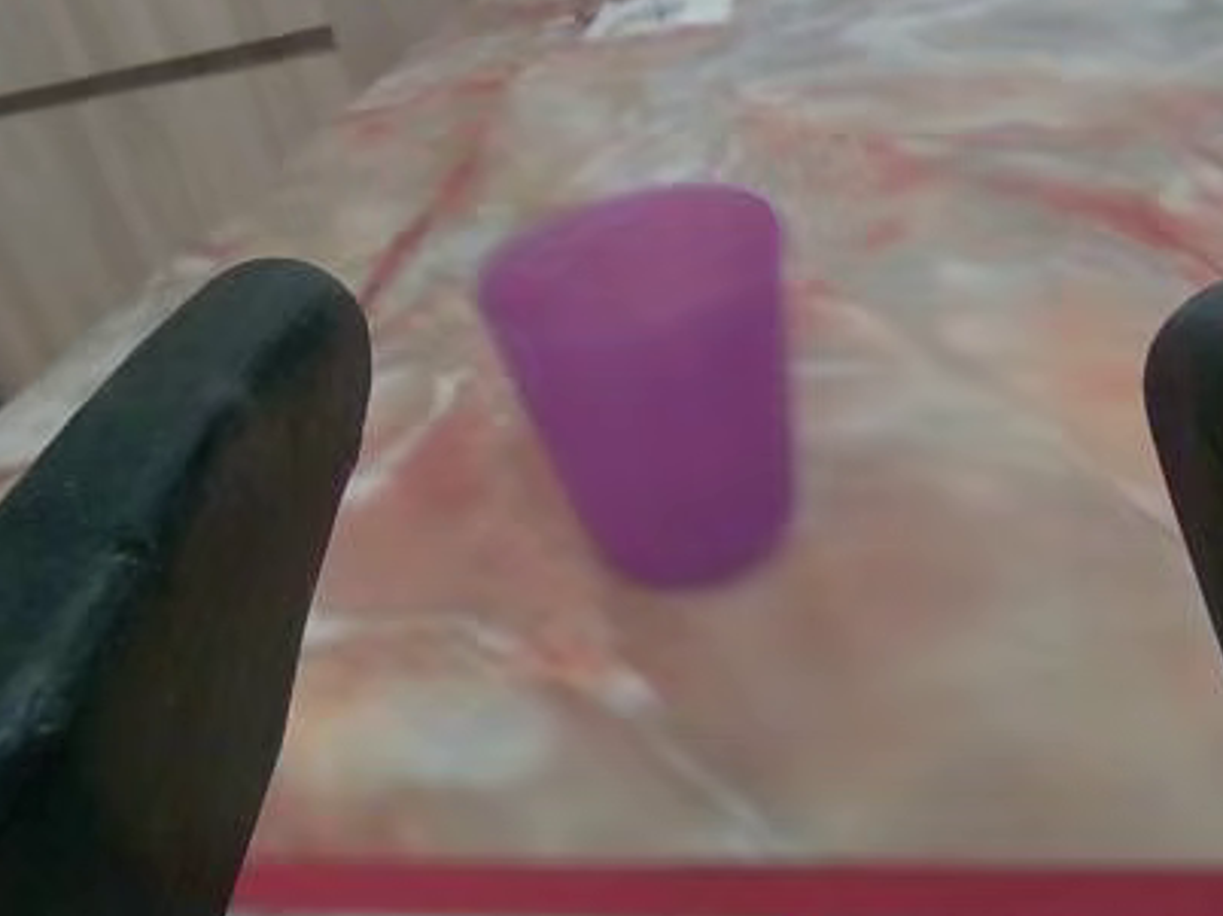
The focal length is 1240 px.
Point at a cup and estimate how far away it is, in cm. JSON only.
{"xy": [646, 375], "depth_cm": 25.3}
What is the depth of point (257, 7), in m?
1.093
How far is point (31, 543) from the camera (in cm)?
6.5
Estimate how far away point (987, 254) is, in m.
0.418
